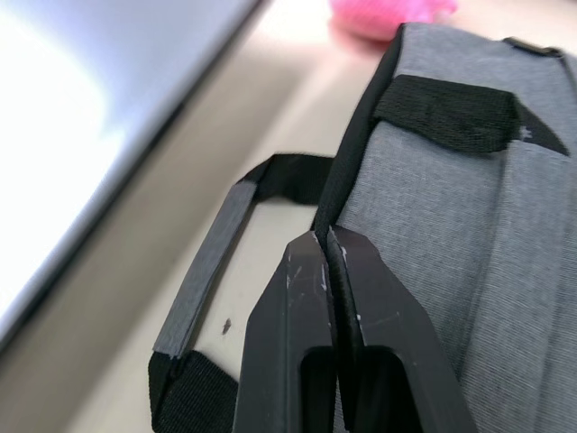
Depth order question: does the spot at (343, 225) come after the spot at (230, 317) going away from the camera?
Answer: Nope.
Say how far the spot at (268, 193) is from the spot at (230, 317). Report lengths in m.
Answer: 0.070 meters.
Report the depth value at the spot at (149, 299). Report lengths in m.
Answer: 0.170 meters.
